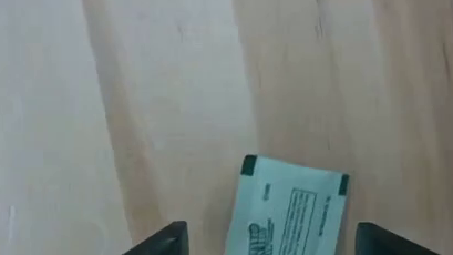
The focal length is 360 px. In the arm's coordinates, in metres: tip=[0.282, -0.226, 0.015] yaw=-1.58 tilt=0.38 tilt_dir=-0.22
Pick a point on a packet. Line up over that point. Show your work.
Packet: pixel (285, 254)
Spot straight below the gripper: (271, 235)
Gap right in the image: about 0.005 m
Gap up in the image: about -0.006 m
Image right, in the arm's axes = (cos(yaw), sin(yaw)) = (cos(-1.58), sin(-1.58)) = (-0.009, -1.000)
Image up, in the arm's axes = (-sin(yaw), cos(yaw)) = (1.000, -0.009)
Move = gap right * image right + gap up * image up = 0.005 * (-0.009, -1.000) + (-0.006) * (1.000, -0.009) = (-0.006, -0.005) m
Target = tip + move = (0.282, -0.226) + (-0.006, -0.005) = (0.276, -0.231) m
Distance to move = sqrt((-0.006)^2 + (-0.005)^2) = 0.008 m
Lined up before the move (within 0.02 m)? 0.008 < 0.02, so yes
